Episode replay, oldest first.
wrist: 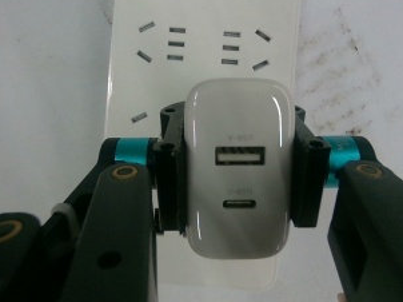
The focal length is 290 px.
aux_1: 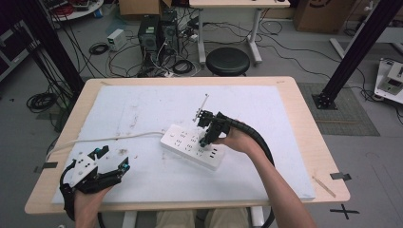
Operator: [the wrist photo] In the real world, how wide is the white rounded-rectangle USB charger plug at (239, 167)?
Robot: 3.3 centimeters
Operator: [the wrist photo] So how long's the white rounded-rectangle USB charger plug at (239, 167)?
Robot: 6.0 centimeters
